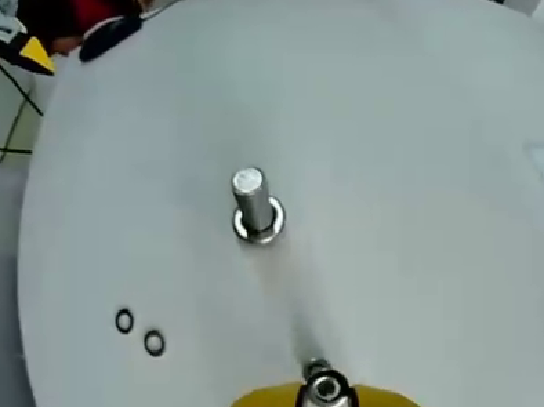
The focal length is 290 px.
Estimate, in the real 3D scene, the distance from the spot at pixel [253, 295] to the small washer seen at [326, 385]. Approx. 94 mm
Estimate the true distance between the spot at pixel [162, 318] and the spot at pixel [459, 61]. Approx. 443 mm
What's the z-distance of the small washer seen at [326, 385] from the camera? Approx. 106 mm
What distance separates the spot at pixel [138, 269] from the camera? Approx. 206 mm
